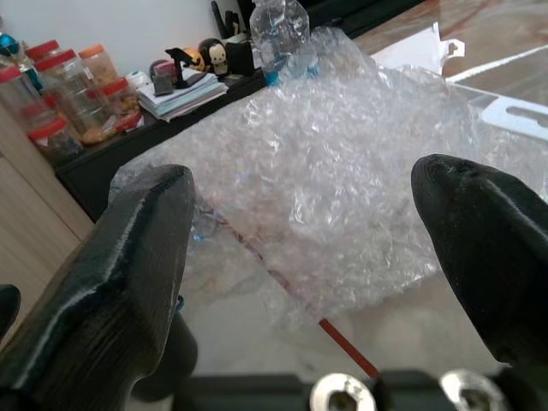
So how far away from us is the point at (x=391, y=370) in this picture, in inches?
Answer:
approximately 2.3 in
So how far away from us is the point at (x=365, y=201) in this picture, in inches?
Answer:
approximately 4.8 in
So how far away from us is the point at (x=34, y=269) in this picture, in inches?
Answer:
approximately 36.0 in
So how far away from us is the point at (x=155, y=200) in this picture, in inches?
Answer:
approximately 2.7 in
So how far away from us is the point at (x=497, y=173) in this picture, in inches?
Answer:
approximately 2.9 in
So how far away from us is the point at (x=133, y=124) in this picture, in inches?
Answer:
approximately 41.5 in
